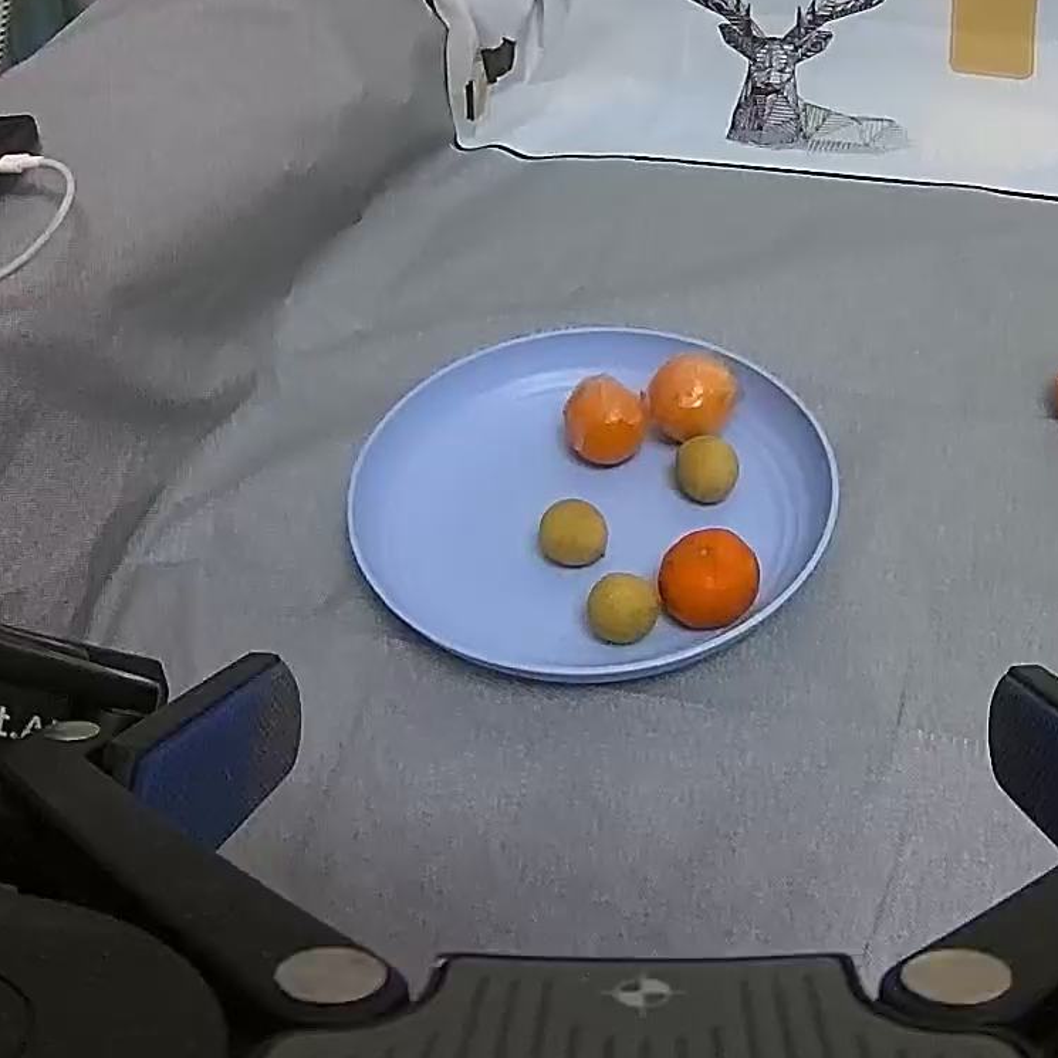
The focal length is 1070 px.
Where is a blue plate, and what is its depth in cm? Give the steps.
Pixel: (456, 476)
Edges: (348, 505), (837, 505)
Size in pixels = 837 - 348 = 489 px
True size ≈ 19.9 cm
Depth = focal length * true size / size in pixels = 1070 * 19.9 / 489 = 43.5 cm
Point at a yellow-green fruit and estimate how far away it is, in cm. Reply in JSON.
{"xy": [574, 534], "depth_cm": 41.0}
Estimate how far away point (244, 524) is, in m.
0.440
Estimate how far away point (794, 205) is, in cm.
63.1
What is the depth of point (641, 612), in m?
0.381
